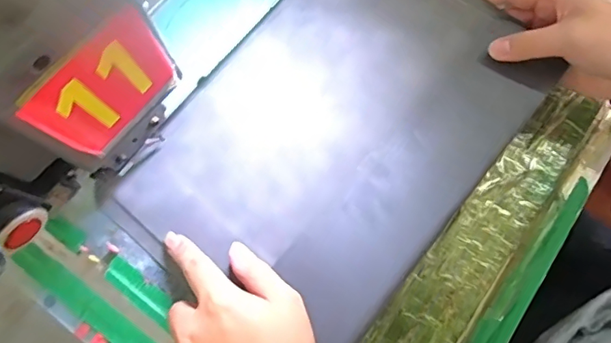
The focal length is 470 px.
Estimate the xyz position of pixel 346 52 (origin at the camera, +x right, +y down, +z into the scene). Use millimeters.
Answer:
(38, -109, 424)

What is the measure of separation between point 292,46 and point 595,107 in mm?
286

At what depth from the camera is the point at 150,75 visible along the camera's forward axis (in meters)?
0.266

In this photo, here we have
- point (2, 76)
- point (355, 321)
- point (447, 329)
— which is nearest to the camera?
point (2, 76)

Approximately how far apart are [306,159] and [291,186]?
0.025 meters

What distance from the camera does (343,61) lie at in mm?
421

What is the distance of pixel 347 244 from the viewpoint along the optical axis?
361mm

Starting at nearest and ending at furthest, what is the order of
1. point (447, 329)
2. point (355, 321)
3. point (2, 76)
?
point (2, 76) → point (355, 321) → point (447, 329)

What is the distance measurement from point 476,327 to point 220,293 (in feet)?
0.679

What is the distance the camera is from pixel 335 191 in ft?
1.240

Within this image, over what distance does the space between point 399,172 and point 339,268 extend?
8.7 centimetres

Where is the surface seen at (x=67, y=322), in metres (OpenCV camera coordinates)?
(-0.183, 0.116, 0.390)

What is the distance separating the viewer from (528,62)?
37.2 centimetres

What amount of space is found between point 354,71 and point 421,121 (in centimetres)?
7.8

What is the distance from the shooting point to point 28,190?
26.4cm

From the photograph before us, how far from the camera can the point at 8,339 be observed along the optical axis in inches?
15.19

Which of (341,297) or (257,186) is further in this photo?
(257,186)

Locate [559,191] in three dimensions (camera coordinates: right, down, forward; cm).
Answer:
(22.8, 1.8, 40.6)

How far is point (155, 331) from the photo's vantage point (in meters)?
0.382

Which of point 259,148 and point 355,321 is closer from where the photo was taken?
point 355,321

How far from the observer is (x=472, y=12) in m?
0.414

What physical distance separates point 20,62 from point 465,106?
12.41 inches
